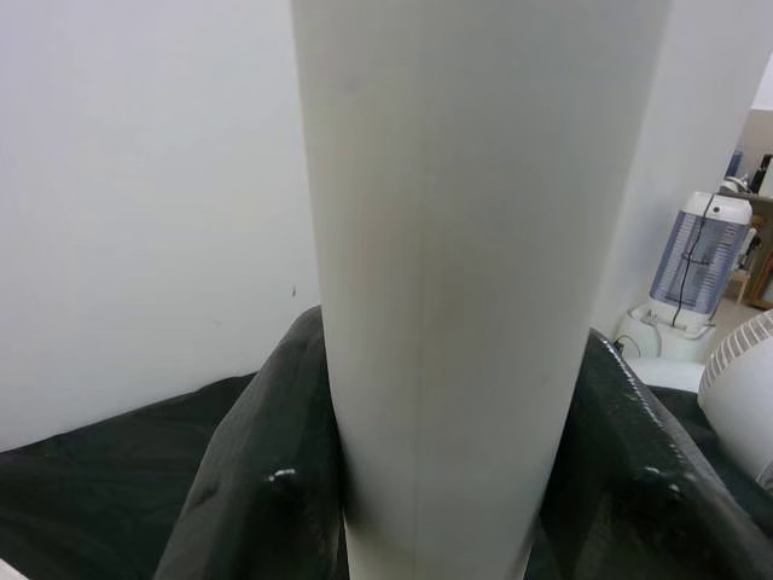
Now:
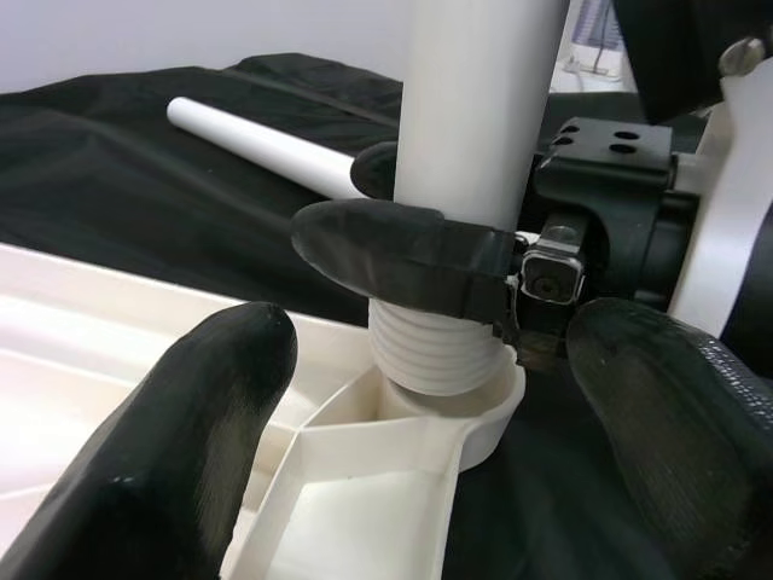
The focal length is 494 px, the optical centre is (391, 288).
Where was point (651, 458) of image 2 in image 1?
on the gripper
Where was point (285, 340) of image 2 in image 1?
on the gripper
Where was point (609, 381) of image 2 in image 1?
on the gripper
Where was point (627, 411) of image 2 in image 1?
on the gripper
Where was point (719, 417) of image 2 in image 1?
on the gripper
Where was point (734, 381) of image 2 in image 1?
on the gripper
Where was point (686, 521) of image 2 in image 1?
on the gripper
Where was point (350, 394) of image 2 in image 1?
out of view
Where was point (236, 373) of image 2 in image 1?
on the gripper
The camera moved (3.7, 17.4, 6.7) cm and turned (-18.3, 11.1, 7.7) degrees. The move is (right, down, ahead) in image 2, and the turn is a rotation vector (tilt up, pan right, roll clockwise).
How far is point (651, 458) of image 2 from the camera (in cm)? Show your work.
In image 1: it moves with the camera, so can't triangulate
Depth by eye ≈ 7.4 cm
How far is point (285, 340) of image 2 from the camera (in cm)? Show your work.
In image 1: it moves with the camera, so can't triangulate
Depth by eye ≈ 9.4 cm
